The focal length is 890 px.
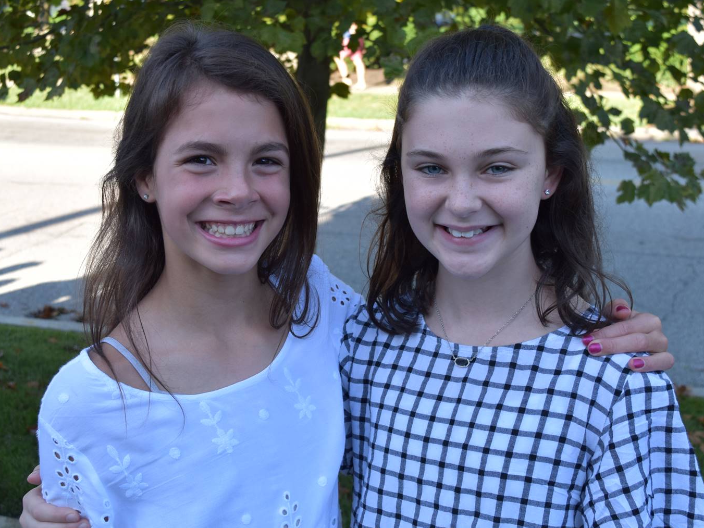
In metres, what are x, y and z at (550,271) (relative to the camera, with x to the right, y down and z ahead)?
(0.43, 0.02, 1.97)

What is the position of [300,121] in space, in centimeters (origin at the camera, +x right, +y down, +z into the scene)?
(-11, -30, 186)

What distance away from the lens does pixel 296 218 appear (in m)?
2.02

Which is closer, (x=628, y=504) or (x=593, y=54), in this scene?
(x=628, y=504)

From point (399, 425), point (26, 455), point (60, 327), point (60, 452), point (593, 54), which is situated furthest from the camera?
point (60, 327)

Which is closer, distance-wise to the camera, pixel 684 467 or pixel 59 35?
pixel 684 467

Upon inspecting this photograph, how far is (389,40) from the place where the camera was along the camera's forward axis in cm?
333

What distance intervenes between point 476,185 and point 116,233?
2.55ft

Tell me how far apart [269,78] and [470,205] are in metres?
0.47

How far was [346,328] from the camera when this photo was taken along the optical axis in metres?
2.08

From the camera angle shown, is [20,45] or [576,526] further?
[20,45]

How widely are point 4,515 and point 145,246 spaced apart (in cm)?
247

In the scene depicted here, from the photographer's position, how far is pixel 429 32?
301 centimetres

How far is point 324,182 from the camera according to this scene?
10756mm

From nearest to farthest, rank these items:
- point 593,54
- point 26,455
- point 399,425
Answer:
point 399,425, point 593,54, point 26,455

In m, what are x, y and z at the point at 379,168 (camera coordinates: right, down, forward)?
(0.07, -0.23, 2.19)

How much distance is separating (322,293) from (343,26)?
1.83 metres

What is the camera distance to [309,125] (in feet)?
6.25

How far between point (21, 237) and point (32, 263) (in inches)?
39.1

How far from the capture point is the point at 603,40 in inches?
137

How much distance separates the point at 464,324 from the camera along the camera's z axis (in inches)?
75.7

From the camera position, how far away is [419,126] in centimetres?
181

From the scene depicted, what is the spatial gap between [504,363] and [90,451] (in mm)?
822
